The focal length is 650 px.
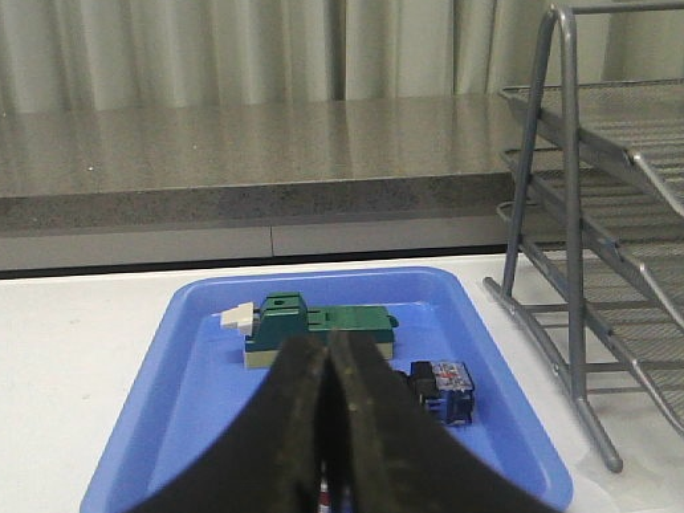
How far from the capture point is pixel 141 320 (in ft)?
2.015

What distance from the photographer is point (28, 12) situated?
1.159 m

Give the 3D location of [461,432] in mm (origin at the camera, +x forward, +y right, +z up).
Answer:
(440, 79, -116)

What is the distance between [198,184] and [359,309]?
0.263 m

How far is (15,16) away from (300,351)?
127.0 cm

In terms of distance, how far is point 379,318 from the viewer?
534 mm

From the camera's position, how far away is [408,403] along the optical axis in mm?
92

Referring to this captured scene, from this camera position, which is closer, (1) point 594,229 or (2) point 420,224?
(1) point 594,229

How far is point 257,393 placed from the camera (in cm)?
9.8

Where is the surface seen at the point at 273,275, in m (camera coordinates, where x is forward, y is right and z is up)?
(0.624, -0.066, -0.018)

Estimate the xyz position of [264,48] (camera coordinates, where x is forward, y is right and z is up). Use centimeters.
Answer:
(119.8, -14.5, 38.9)

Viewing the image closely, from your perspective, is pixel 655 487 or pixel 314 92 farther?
pixel 314 92

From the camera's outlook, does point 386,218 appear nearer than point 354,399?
No

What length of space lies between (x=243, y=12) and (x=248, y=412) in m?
1.174

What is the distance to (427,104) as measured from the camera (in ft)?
3.797

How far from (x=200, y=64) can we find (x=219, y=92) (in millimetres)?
64

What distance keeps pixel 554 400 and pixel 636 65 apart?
1.039 meters

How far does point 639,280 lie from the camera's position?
0.363 m

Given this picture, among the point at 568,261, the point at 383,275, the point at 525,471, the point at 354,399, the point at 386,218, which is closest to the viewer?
the point at 354,399

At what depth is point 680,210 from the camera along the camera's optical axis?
340 millimetres

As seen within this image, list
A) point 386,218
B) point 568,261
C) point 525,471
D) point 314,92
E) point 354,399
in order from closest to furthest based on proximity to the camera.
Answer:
point 354,399 → point 525,471 → point 568,261 → point 386,218 → point 314,92

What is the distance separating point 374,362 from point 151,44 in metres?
1.221

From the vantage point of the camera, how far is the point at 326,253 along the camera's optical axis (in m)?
0.741
